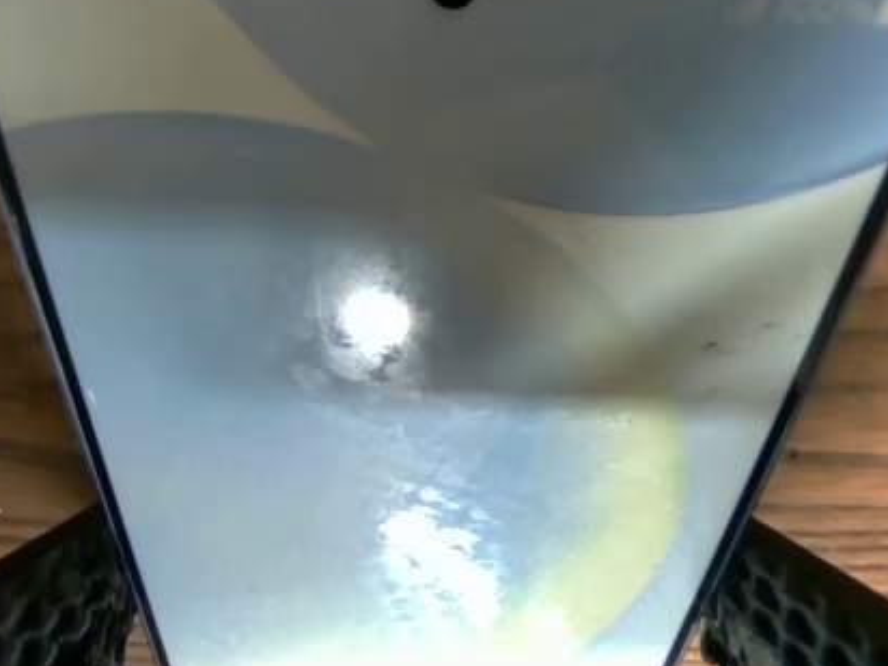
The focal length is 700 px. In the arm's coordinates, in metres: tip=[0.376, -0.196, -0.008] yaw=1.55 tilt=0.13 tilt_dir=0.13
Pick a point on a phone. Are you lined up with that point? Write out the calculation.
Phone: at (451, 162)
Going straight down, the gripper lands at: (419, 540)
Error right in the image ~ 0.003 m
Error up in the image ~ 0.059 m
Image right, in the arm's axes = (cos(yaw), sin(yaw)) = (cos(1.55), sin(1.55)) = (0.021, 1.000)
Image up, in the arm's axes = (-sin(yaw), cos(yaw)) = (-1.000, 0.021)
Move = error right * image right + error up * image up = 0.003 * (0.021, 1.000) + 0.059 * (-1.000, 0.021) = (-0.059, 0.004) m
Goal = tip + move = (0.376, -0.196) + (-0.059, 0.004) = (0.317, -0.192) m
Length of the move = sqrt((-0.059)**2 + 0.004**2) = 0.059 m
Lined up (within 0.02 m)? 0.059 >= 0.02, so no
